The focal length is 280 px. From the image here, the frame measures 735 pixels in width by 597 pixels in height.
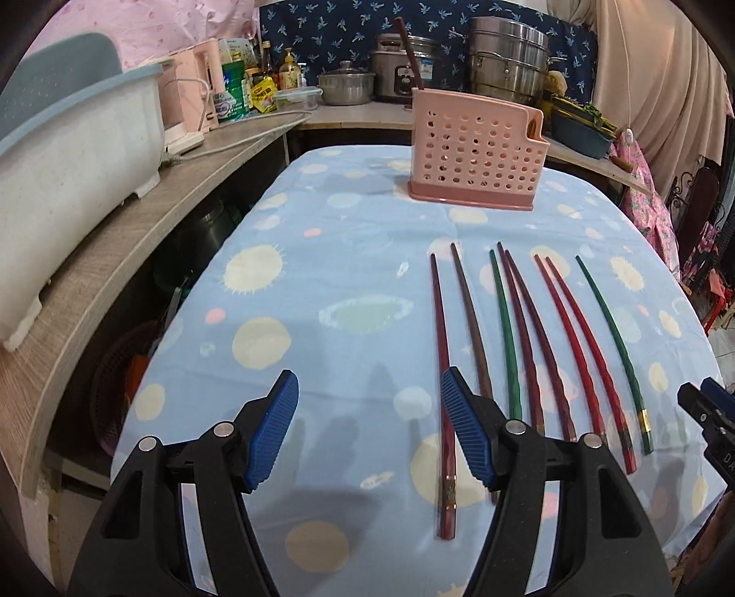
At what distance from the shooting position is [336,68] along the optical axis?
906 millimetres

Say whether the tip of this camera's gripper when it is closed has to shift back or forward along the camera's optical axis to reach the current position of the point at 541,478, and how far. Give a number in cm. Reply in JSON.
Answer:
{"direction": "back", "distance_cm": 8.1}

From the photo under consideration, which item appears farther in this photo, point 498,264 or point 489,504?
point 498,264

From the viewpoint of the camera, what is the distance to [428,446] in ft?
0.496

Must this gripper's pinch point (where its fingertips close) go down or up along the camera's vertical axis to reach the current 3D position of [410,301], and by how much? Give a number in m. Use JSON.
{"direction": "up", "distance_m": 0.032}

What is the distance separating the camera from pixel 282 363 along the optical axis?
19.1cm

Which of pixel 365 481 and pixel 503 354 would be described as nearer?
pixel 365 481

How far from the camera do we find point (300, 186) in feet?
1.267

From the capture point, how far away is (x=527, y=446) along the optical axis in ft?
0.205

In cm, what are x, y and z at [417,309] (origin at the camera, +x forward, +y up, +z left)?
(22.4, -0.9, -3.9)

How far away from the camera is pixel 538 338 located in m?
0.200

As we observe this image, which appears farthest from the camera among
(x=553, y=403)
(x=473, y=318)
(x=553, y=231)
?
(x=553, y=231)

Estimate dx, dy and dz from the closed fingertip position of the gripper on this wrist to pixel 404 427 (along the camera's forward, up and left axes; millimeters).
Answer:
(29, -45, -22)

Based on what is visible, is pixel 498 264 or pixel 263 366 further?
pixel 498 264

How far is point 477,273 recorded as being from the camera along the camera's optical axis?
0.252 meters

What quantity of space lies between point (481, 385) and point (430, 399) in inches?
1.48

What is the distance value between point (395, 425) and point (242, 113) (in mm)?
867

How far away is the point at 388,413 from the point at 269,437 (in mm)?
103

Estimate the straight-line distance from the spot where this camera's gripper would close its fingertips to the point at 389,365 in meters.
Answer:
0.063

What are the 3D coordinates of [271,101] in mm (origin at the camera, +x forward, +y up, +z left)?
(735, 657, 325)

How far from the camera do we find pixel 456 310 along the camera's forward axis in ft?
0.731

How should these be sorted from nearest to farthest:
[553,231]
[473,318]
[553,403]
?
[553,403] < [473,318] < [553,231]

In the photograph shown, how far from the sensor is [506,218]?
1.053 ft

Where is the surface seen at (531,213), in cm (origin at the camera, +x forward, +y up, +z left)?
(33.5, 11.7, -22.7)

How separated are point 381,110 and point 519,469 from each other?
32.82 inches

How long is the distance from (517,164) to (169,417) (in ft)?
1.468

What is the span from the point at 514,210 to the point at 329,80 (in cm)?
71.4
